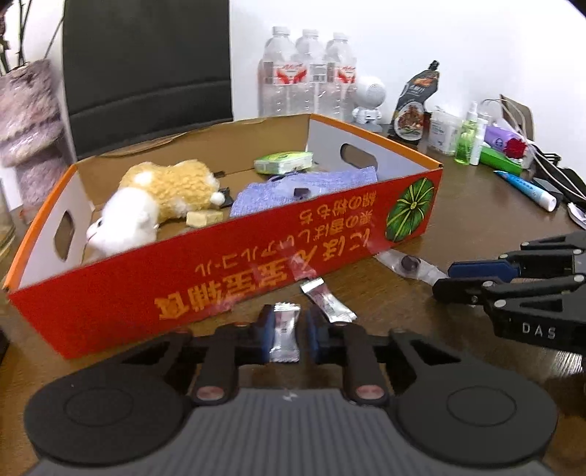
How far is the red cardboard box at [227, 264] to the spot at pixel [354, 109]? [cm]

56.3 cm.

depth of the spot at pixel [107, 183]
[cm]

27.8 cm.

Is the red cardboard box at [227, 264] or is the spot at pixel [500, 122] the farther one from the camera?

The spot at pixel [500, 122].

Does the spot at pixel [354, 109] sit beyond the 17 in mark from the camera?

Yes.

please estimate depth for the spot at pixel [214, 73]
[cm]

33.3 cm.

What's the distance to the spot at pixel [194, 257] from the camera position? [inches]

5.4 in.

